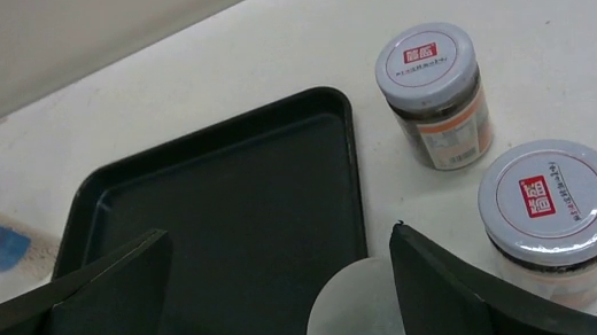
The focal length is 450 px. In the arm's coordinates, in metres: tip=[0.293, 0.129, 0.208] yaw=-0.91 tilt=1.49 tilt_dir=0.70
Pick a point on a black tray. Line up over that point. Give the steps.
Black tray: pixel (255, 197)
Going straight down, the gripper lands at: (330, 278)
Error right in the picture ~ -0.134 m
Error up in the picture ~ 0.156 m
Picture right, in the arm's axes = (cos(yaw), sin(yaw)) = (cos(-0.91), sin(-0.91)) = (0.614, -0.790)
Picture up, in the arm's axes = (-sin(yaw), cos(yaw)) = (0.790, 0.614)
Move = error right * picture right + error up * picture up = -0.134 * (0.614, -0.790) + 0.156 * (0.790, 0.614) = (0.041, 0.202) m
Target = tip + move = (0.293, 0.129) + (0.041, 0.202) = (0.334, 0.331) m
Distance to move = sqrt(0.041**2 + 0.202**2) = 0.206 m
Lined up before moving (within 0.02 m)? 0.206 >= 0.02, so no
